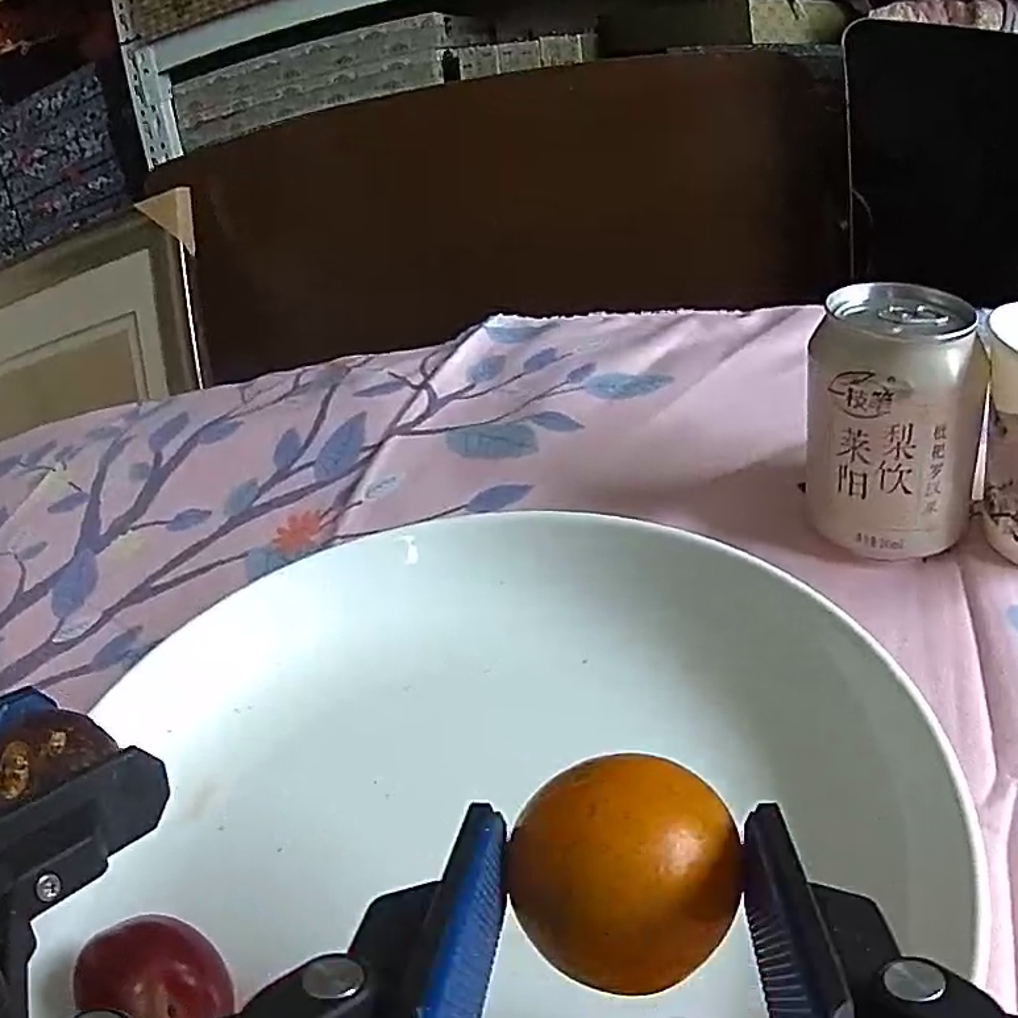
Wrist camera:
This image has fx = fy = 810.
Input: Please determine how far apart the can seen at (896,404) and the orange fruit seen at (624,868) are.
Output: 19.5 centimetres
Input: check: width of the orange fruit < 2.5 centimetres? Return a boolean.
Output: False
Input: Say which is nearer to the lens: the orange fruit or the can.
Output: The orange fruit
